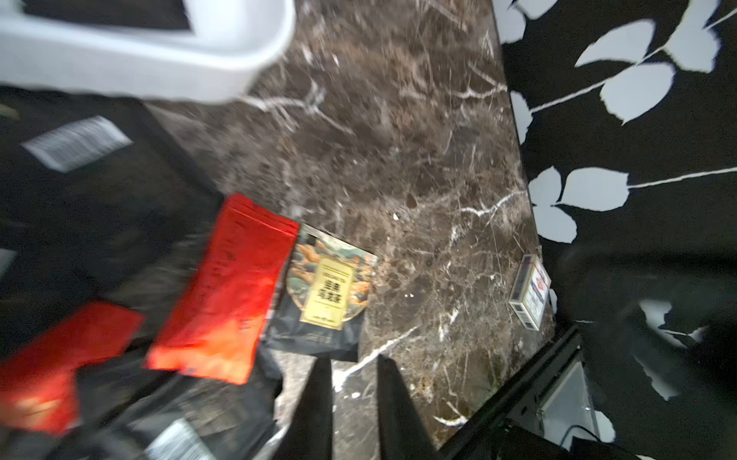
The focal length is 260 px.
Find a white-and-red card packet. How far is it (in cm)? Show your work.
Position in the image: (530, 292)
Edges: (521, 323), (541, 260)
Span in the image = √((541 - 521)² + (323 - 260)²) = 66 px
True span ≈ 9.9 cm
Depth = focal length · true span / span in the image = 260 · 9.9 / 66 = 39.0 cm
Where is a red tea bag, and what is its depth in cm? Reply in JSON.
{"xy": [227, 294], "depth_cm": 16.4}
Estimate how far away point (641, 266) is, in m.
0.426
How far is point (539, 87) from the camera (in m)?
0.497
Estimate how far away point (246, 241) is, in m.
0.180
